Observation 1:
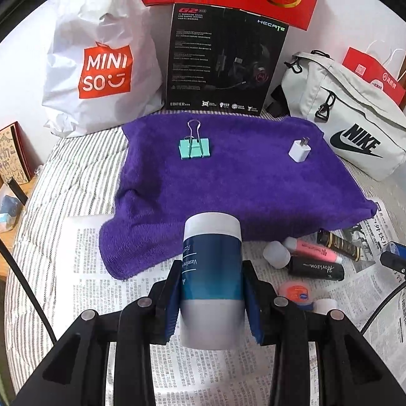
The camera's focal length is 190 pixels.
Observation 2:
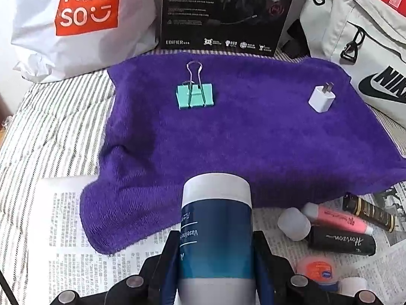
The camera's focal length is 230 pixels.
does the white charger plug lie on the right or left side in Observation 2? right
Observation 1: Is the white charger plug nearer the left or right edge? right
